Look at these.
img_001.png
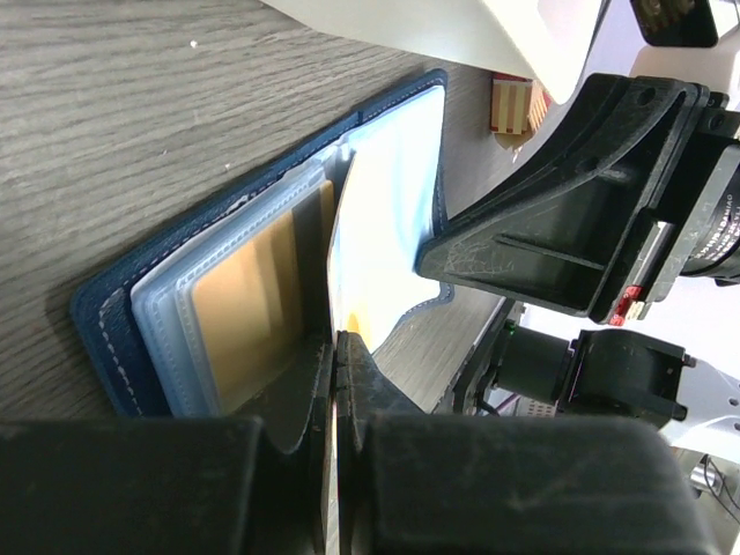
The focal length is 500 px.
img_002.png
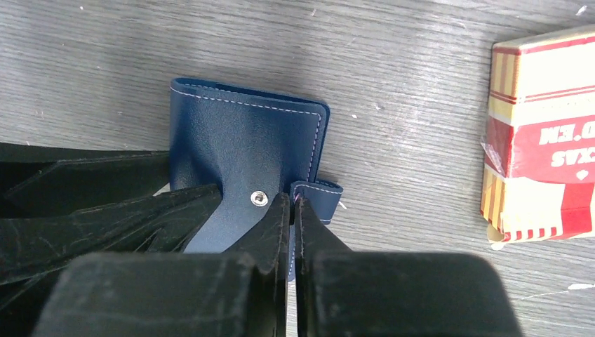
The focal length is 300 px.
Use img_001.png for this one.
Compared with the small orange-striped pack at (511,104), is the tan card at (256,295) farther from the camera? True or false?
False

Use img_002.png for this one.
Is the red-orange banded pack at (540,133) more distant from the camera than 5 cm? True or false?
True

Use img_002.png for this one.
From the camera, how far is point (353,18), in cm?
The range from the camera to point (353,18) is 13.5 cm.

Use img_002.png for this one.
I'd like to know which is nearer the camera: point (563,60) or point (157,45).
Checking point (563,60) against point (157,45), the one with less depth is point (563,60).

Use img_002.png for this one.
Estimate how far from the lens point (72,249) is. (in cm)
The camera is separated from point (72,249) by 8.2 cm.

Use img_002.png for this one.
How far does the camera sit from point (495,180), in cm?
From where the picture was taken, point (495,180) is about 14.9 cm away.

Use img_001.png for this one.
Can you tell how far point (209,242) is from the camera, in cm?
Point (209,242) appears at a camera distance of 10.4 cm.

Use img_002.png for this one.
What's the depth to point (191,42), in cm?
Looking through the camera, point (191,42) is about 14.3 cm away.

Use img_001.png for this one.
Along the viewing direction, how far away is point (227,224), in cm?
Looking through the camera, point (227,224) is about 10.9 cm away.

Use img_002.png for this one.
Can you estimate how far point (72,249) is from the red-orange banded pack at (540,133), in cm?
The vector from the red-orange banded pack at (540,133) to point (72,249) has a length of 17.7 cm.

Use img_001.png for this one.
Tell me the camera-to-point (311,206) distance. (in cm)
Seen from the camera, point (311,206) lies at a depth of 13.4 cm.

